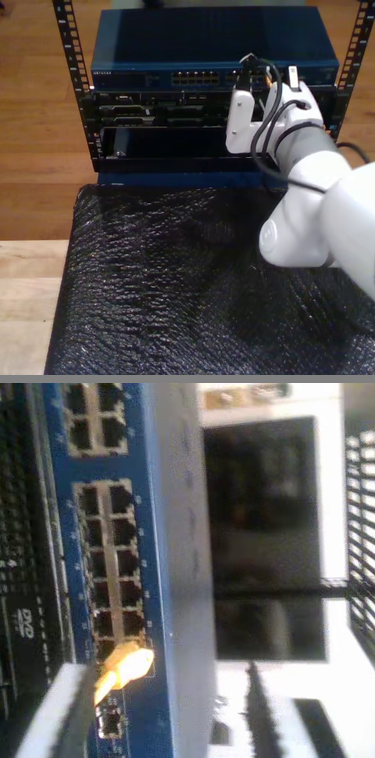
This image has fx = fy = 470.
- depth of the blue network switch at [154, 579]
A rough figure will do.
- About 22 centimetres from the camera.
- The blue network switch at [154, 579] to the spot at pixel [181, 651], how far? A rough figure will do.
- Best guess: 6 centimetres.
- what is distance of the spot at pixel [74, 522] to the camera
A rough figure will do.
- That's 21 centimetres.
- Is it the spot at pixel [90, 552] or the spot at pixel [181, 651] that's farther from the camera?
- the spot at pixel [181, 651]
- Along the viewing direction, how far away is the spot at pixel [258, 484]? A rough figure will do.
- I'd estimate 73 centimetres.
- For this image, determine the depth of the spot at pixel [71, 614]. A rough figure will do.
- The spot at pixel [71, 614] sits about 22 centimetres away.
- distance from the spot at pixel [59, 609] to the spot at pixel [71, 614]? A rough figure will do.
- Around 1 centimetre, point to point.
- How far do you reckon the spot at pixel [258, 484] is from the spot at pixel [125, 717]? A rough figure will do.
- ~56 centimetres
